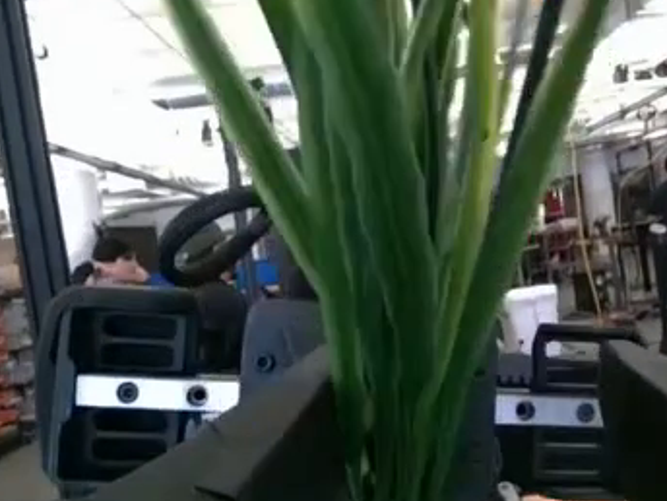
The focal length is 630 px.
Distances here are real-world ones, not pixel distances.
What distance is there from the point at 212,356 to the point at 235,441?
115 mm

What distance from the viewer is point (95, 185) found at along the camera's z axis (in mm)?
4490

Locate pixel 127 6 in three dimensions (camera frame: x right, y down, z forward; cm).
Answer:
(-135.4, -161.4, 440.8)

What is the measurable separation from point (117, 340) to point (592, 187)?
16.978 feet

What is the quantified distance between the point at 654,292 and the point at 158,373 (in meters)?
5.134

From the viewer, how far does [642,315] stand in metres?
4.703

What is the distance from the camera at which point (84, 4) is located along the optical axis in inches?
172.87

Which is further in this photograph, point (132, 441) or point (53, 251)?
point (53, 251)

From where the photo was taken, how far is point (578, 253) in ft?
16.129

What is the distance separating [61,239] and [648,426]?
2.153 feet

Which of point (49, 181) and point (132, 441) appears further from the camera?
point (49, 181)

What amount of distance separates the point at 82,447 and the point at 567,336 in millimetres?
137

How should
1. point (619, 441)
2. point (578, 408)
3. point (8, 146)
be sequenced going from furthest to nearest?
point (8, 146) > point (578, 408) > point (619, 441)

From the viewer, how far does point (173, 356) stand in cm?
17.8

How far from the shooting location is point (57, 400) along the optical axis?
16.9cm

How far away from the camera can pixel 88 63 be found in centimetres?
450.9

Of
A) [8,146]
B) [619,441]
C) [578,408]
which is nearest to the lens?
[619,441]

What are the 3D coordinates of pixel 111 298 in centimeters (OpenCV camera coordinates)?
(-5.7, 1.3, 17.1)

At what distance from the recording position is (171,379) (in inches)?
6.84

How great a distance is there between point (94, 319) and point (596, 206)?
516.8cm

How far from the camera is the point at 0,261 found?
16.102 ft

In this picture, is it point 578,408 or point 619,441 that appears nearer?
point 619,441

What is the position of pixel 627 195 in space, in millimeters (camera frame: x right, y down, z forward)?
(2324, -440, 4765)
